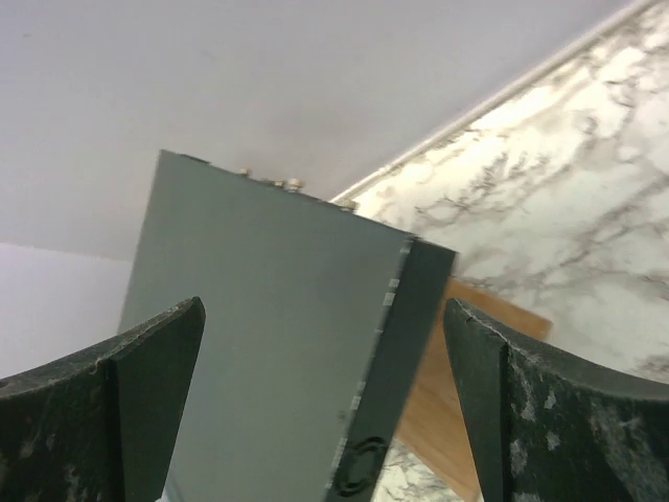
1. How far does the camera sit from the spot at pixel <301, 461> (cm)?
22.8 centimeters
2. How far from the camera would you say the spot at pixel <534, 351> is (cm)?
9.2 centimeters
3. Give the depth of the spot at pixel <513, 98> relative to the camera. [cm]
52.8 centimeters
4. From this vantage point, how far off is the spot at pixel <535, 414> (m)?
0.080 meters
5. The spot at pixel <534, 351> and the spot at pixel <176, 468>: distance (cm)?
35.9 centimeters
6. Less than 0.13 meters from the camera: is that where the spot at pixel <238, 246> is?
no
